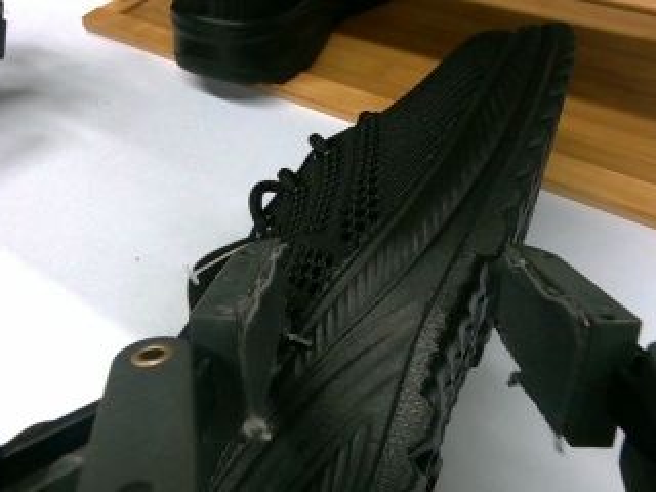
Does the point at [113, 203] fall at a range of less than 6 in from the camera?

no

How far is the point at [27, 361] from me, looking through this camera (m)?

about 0.198 m

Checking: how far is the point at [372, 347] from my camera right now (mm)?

about 98 mm

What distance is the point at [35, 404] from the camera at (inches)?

about 7.3 in

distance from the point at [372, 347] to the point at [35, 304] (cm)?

about 18.7 cm

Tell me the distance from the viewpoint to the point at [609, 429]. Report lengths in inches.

about 2.9 in

